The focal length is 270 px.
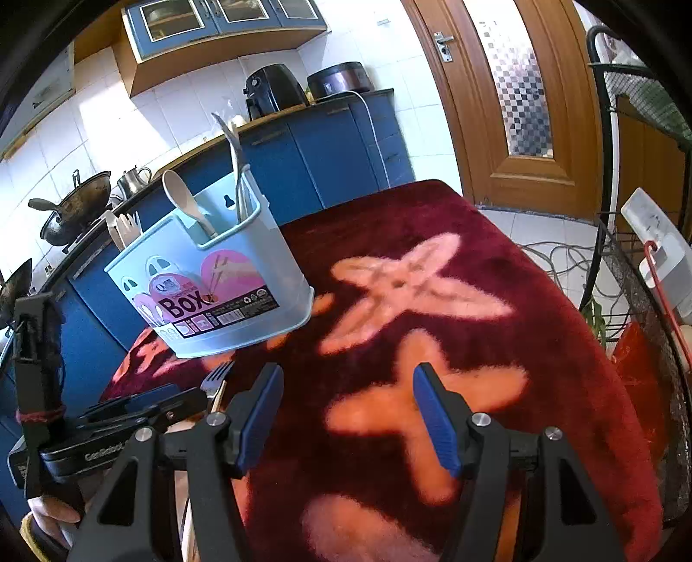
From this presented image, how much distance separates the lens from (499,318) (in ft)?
0.508

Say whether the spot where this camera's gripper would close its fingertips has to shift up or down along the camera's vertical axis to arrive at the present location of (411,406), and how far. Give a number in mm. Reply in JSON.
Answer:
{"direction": "down", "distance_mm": 21}

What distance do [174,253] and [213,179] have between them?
0.615 m

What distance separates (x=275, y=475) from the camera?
0.411 ft

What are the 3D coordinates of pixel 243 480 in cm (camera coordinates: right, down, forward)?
(-6.3, 11.1, 12.6)

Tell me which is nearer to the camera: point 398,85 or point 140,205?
point 140,205

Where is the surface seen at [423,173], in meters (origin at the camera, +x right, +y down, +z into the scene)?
(0.459, -0.757, 1.410)

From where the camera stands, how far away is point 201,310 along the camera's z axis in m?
0.216

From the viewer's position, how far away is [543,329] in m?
0.134

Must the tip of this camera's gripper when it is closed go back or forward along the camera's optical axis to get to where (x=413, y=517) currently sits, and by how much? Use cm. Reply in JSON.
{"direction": "back", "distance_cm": 4.1}

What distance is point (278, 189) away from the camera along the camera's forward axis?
2.700 feet

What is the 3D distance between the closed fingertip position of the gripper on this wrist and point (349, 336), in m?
0.067

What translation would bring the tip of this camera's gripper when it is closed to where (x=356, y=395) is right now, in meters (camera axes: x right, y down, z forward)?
(0.005, 0.020, 0.023)

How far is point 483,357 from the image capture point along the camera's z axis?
138 millimetres

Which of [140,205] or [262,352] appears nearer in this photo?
[262,352]

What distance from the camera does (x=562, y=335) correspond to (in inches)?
4.85

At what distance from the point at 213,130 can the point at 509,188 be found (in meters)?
1.466

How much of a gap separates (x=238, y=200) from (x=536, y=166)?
4.696 feet

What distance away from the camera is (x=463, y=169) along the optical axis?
1.236 metres

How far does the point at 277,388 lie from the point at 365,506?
73 millimetres

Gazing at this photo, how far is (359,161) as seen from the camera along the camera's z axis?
1082 mm

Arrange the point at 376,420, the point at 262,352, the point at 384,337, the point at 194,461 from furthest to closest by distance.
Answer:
the point at 262,352 > the point at 384,337 > the point at 376,420 > the point at 194,461

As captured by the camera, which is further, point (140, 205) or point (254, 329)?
point (140, 205)

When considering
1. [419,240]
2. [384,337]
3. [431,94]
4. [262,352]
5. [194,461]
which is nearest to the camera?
[194,461]

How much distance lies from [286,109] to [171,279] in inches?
34.09

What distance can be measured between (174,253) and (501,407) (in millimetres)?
245

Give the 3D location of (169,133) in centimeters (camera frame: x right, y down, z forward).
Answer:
(-80.8, -76.3, 82.9)
